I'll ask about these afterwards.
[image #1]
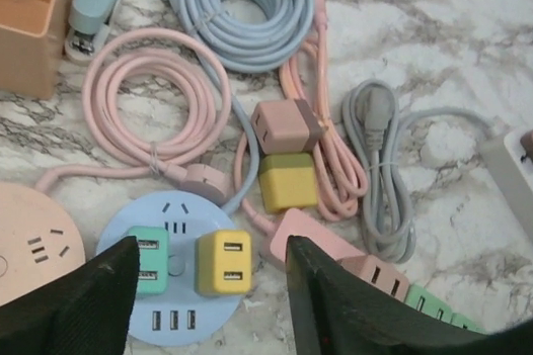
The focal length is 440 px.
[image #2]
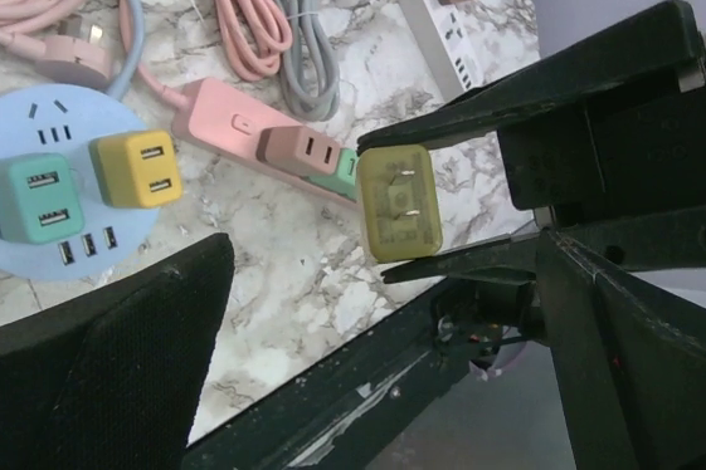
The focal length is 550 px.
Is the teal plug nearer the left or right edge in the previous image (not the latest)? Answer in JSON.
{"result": "left"}
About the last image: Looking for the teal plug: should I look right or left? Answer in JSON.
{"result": "left"}
